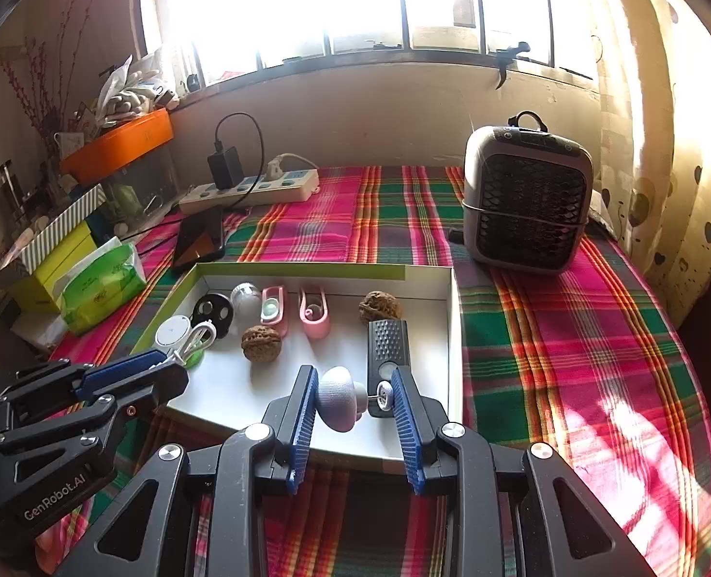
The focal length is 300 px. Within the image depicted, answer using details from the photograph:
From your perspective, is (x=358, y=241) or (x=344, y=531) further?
(x=358, y=241)

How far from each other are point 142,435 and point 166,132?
580mm

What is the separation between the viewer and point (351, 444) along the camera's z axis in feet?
0.530

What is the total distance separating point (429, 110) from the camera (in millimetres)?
450

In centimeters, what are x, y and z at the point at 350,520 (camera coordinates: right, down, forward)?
(-0.2, 12.7, 12.7)

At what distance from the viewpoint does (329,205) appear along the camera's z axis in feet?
1.322

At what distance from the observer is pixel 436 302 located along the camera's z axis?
0.239 metres

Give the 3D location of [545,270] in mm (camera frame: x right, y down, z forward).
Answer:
(179, -18, 240)

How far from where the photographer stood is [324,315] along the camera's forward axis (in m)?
0.219

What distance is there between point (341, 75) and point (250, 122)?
205mm

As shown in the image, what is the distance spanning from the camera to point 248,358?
204mm

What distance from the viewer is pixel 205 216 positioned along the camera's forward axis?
1.362 ft

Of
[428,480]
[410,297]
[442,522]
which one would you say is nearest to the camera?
[428,480]

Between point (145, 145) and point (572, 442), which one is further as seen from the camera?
point (145, 145)

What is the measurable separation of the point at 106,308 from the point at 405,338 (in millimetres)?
348

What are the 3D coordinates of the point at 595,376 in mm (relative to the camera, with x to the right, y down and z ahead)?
(184, 65, 165)

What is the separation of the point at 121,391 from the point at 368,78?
548 mm

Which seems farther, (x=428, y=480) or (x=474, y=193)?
(x=474, y=193)

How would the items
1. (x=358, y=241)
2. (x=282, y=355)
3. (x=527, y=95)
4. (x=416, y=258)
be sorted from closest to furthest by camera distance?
(x=282, y=355), (x=416, y=258), (x=358, y=241), (x=527, y=95)

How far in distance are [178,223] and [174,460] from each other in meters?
0.489

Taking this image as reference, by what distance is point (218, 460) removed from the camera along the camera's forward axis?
64 mm

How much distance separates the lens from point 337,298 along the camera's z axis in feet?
0.837

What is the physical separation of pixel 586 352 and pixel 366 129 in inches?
19.34
